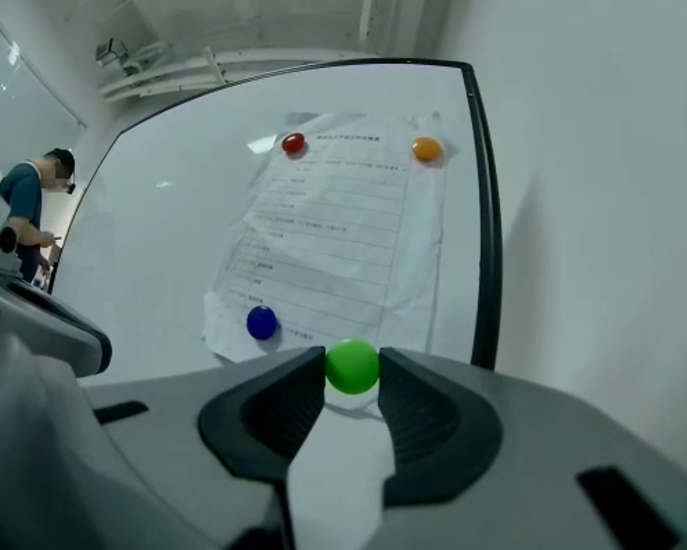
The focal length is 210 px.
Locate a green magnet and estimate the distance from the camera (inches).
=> (352, 369), 4.5 in
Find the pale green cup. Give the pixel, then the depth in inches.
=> Pale green cup not found.
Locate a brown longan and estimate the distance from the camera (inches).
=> Not found.
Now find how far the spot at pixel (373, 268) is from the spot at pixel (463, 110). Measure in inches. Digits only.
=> 9.0
